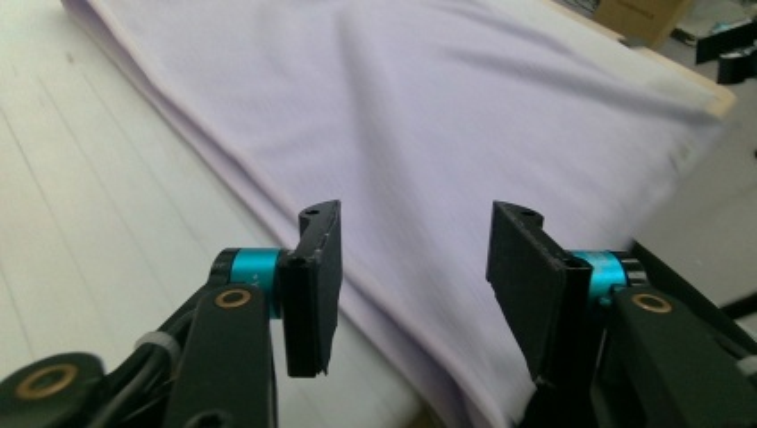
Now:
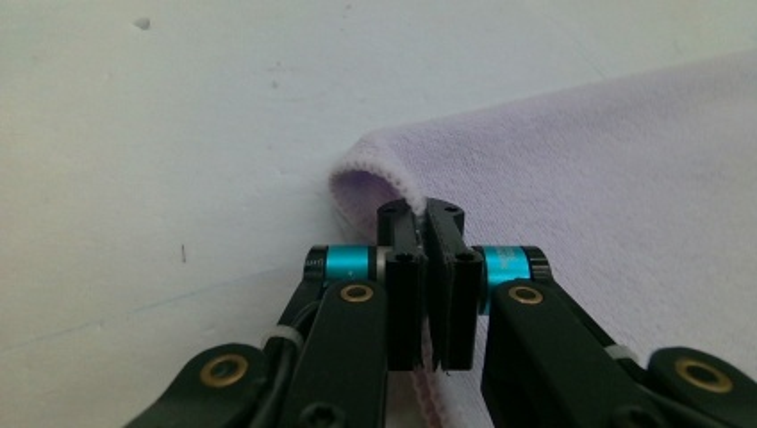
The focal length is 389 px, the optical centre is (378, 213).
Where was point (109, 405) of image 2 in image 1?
out of view
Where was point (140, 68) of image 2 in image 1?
out of view
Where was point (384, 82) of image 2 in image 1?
out of view
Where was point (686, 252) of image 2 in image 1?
[268, 26]
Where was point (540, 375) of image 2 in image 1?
on the gripper
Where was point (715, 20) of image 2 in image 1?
out of view
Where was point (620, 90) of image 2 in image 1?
out of view
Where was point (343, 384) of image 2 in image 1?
on the gripper
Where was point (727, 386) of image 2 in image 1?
on the gripper
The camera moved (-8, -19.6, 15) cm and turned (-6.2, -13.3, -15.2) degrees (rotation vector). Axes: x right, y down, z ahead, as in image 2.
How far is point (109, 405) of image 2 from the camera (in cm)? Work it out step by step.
Same point in image 1: out of view, so can't triangulate
Estimated depth ~ 8.4 cm
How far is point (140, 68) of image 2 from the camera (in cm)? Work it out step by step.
Same point in image 1: out of view, so can't triangulate
Estimated depth ~ 13.6 cm
